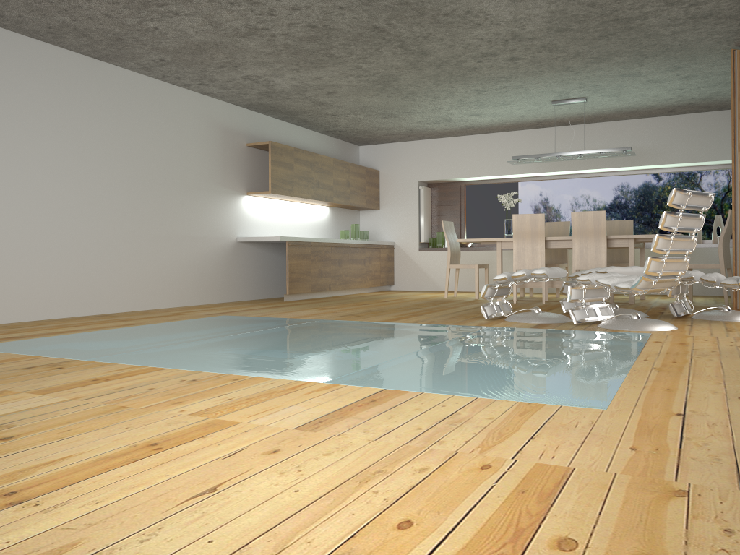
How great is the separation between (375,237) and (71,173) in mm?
5684

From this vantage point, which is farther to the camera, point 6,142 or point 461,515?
point 6,142

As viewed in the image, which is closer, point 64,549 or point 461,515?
point 64,549

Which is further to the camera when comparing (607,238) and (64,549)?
(607,238)

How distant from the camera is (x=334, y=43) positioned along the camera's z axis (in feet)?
18.8

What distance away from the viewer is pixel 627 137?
29.5ft

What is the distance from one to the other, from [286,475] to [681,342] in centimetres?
312

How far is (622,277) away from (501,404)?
2.88 m

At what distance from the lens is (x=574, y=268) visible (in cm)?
702

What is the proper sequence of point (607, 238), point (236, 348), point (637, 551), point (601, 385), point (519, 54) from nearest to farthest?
point (637, 551), point (601, 385), point (236, 348), point (519, 54), point (607, 238)

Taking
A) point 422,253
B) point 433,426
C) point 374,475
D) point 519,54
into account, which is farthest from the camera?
point 422,253

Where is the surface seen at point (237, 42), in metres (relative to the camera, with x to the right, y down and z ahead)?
(-1.18, -1.92, 5.71)

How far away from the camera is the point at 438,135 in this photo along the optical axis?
32.9 ft

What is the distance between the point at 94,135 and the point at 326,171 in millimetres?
3686

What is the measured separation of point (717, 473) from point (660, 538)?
45cm

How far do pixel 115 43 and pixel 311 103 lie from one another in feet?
8.89

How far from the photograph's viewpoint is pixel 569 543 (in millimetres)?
1144

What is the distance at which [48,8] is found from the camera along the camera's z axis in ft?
16.1

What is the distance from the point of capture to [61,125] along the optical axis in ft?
19.0

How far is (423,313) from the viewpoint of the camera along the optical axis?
605 cm

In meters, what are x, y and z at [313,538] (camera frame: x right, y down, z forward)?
(-0.10, 0.51, 1.17)

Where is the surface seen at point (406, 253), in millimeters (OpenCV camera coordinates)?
(600, -82, 10538)

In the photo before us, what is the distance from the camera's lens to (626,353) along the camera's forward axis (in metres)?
3.40
